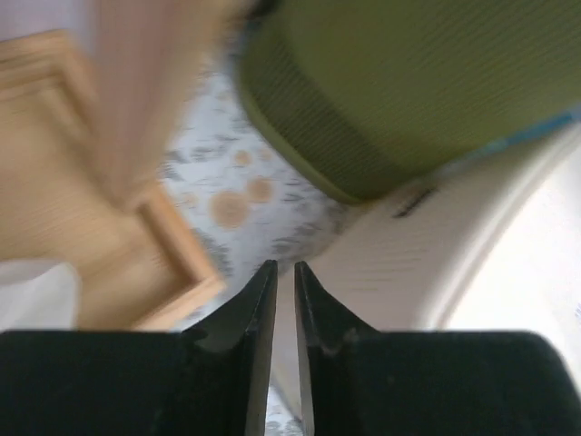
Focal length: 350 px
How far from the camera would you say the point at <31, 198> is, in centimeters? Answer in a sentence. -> The camera is separated from the point at <31, 198> by 27.5cm.
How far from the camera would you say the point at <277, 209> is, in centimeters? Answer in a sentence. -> The camera is separated from the point at <277, 209> by 38.2cm.
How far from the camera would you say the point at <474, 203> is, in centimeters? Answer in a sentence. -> The camera is separated from the point at <474, 203> by 26.9cm.
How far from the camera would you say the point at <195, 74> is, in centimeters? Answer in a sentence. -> The camera is separated from the point at <195, 74> by 11.3cm.
